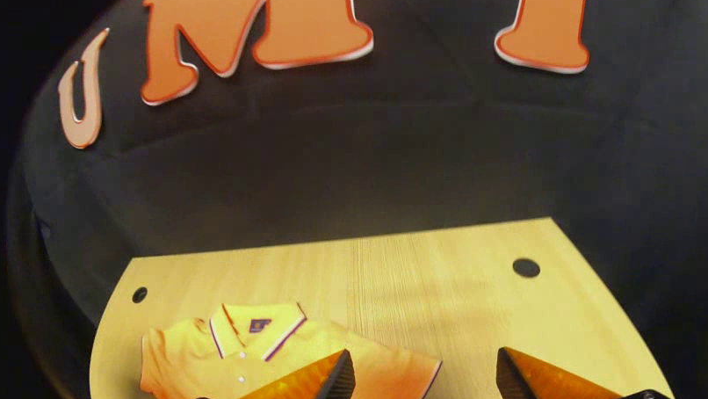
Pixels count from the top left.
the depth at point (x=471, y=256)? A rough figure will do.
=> Maybe 18 inches.
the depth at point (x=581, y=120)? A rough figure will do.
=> Maybe 13 inches.
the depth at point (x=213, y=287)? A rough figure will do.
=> Maybe 20 inches.
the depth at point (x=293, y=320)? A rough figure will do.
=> Maybe 16 inches.
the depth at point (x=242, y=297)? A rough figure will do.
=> Maybe 18 inches.
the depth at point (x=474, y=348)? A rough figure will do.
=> Maybe 11 inches.
